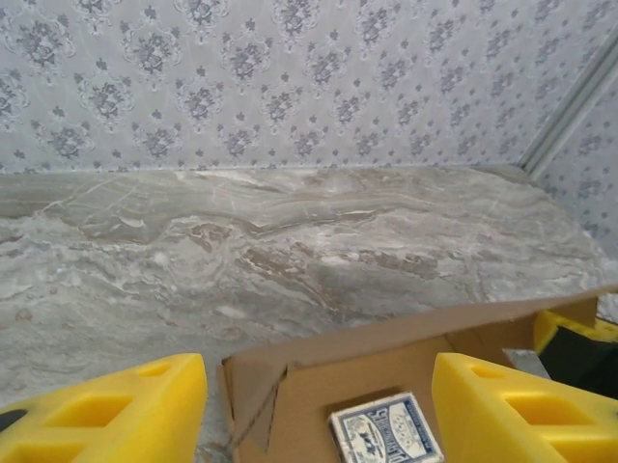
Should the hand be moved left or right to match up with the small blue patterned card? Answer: right
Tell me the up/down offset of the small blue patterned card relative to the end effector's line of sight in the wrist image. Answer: down: 0.246 metres
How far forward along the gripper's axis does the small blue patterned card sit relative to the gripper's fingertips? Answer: 0.169 metres
